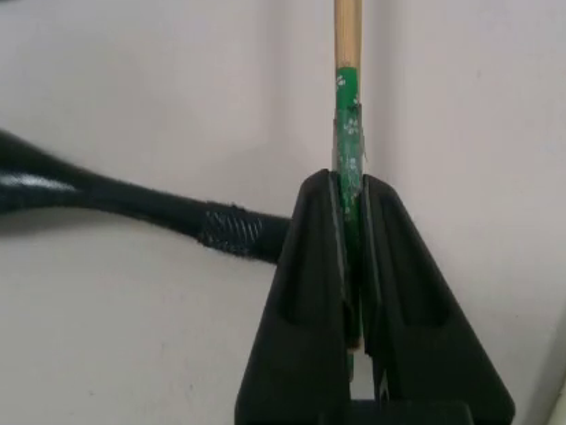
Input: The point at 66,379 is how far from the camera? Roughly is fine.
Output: 176 mm.
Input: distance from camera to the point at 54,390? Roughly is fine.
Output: 174 mm.
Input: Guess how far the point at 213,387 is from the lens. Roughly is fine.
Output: 179 mm.
